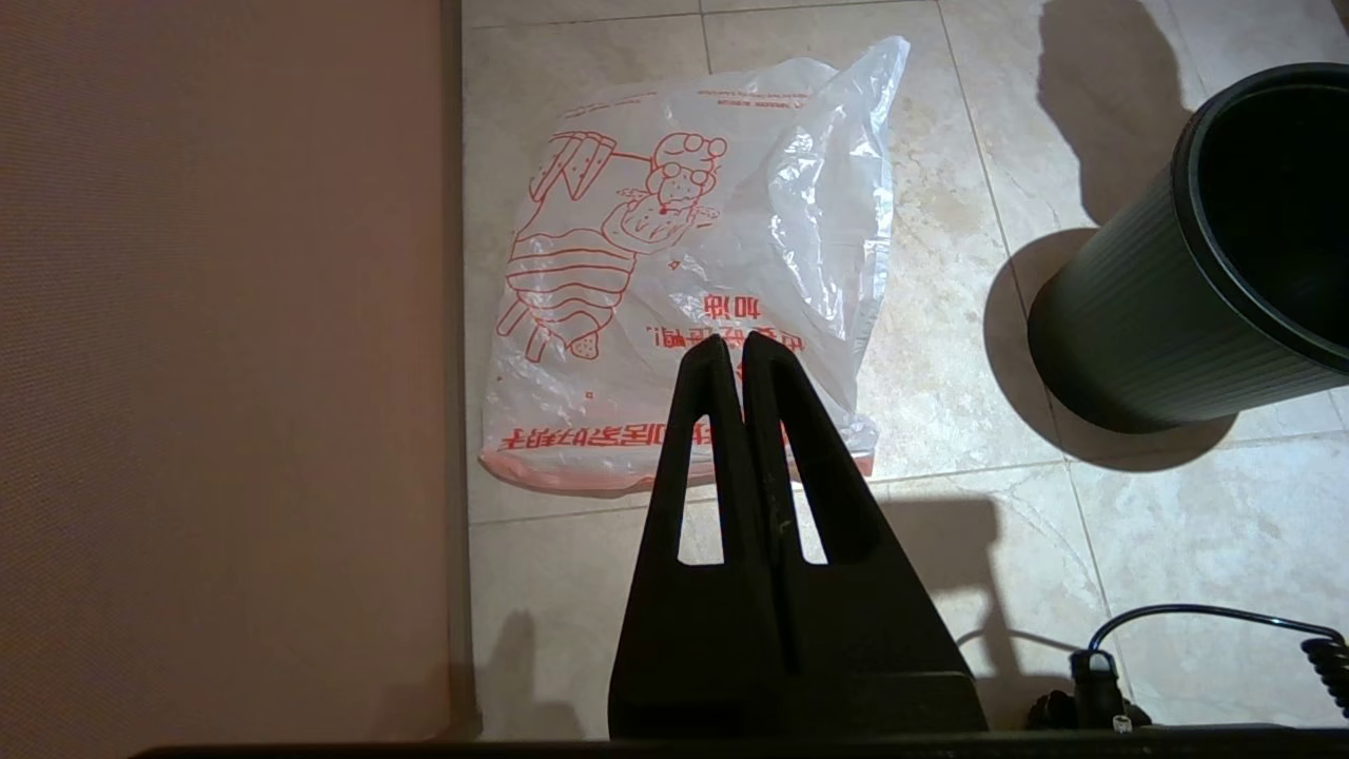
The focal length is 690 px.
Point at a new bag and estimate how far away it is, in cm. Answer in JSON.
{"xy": [684, 264], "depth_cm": 61.4}
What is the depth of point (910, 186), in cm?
82.6
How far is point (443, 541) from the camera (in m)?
0.647
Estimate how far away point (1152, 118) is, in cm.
87.3
